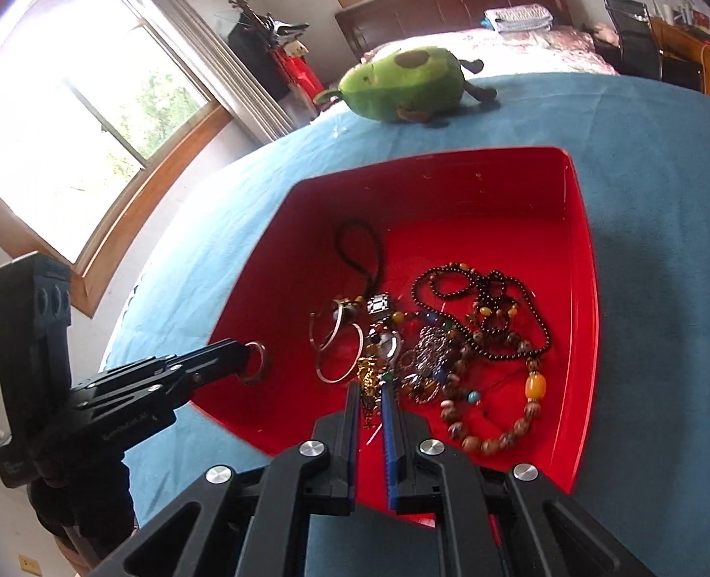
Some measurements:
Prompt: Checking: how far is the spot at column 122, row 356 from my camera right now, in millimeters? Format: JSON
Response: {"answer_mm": 486}

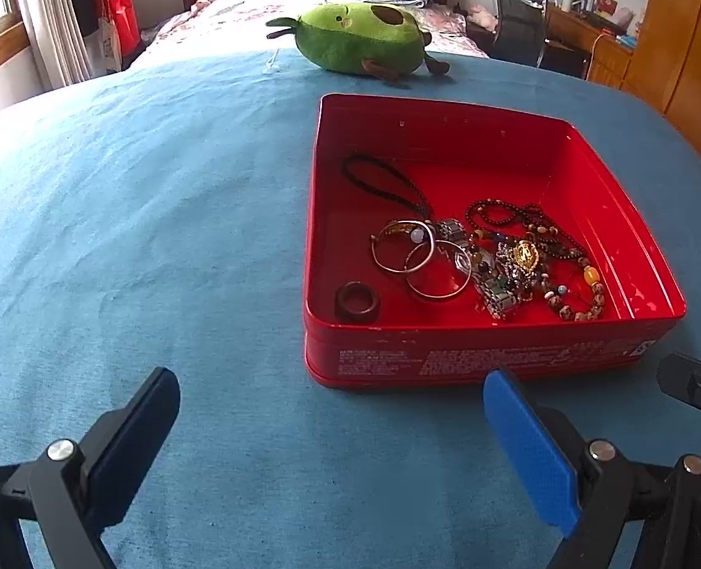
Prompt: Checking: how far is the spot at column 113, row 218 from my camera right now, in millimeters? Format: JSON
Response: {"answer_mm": 288}

